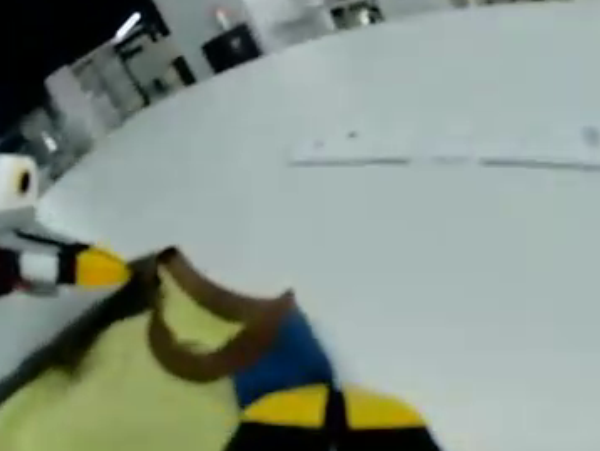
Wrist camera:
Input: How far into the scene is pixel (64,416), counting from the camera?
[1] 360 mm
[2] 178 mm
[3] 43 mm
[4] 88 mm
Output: [2] 178 mm
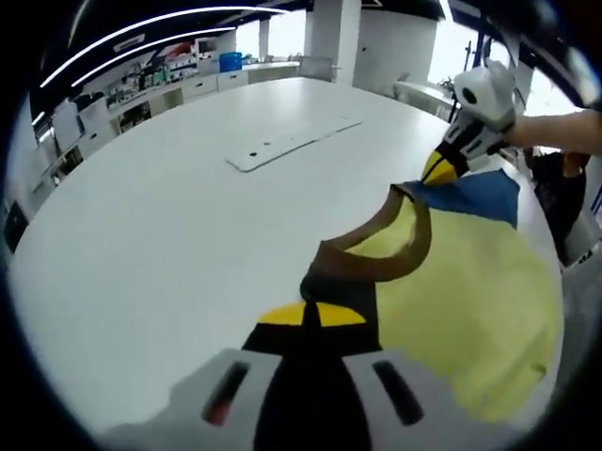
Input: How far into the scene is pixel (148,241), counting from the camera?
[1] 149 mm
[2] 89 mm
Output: [1] 149 mm
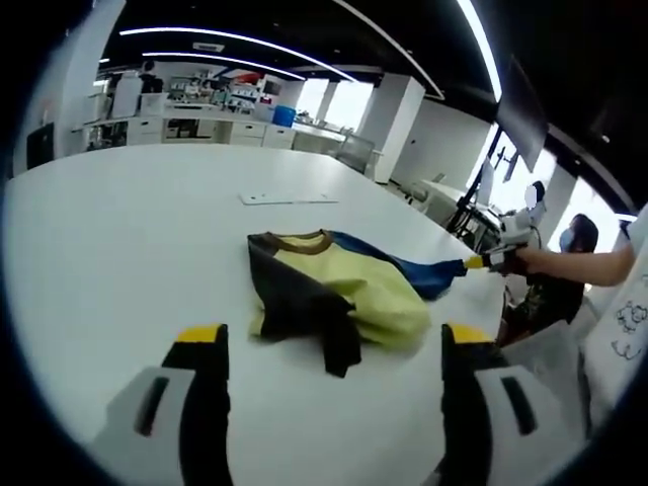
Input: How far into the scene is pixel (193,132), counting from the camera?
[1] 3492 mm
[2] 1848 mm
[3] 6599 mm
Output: [1] 3492 mm
